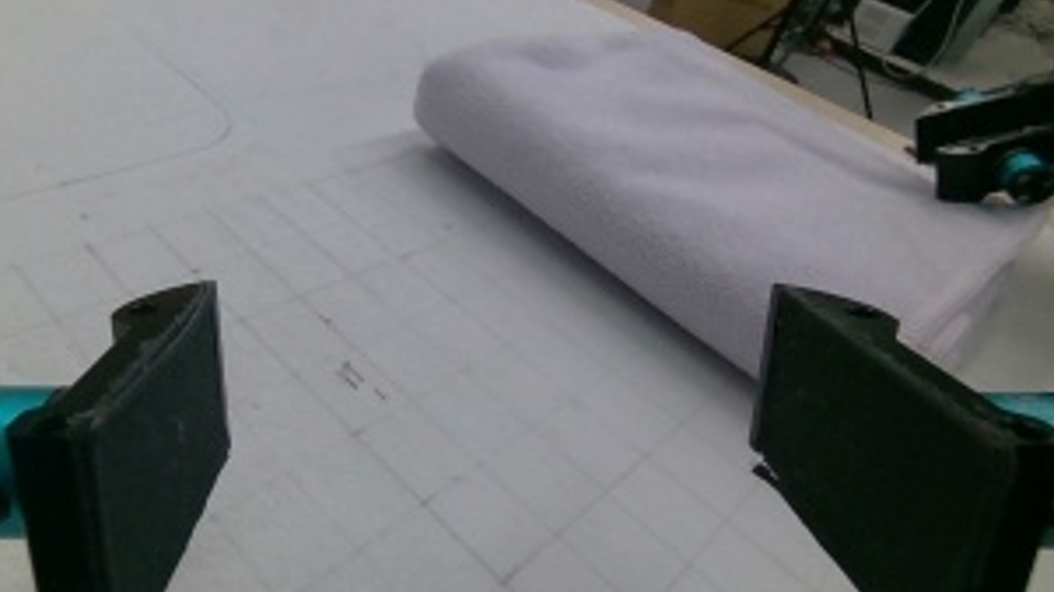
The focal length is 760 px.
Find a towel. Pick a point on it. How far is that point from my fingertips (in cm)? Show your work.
Where the fingertips would meet: pixel (482, 344), depth ≈ 11.4 cm
Towel: pixel (719, 194), depth ≈ 24.3 cm
Ahead = object depth − fingertip depth = 24.3 − 11.4 = 12.9 cm
Right of the fingertips ≈ 8.7 cm
Down from the fingertips ≈ -3.9 cm
Distance = √(ahead² + right² + down²) = √(12.9² + 8.7² + (-3.9)²) = 16.0 cm
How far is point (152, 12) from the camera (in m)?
0.354
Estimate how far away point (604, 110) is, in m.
0.271
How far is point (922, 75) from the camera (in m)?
2.881
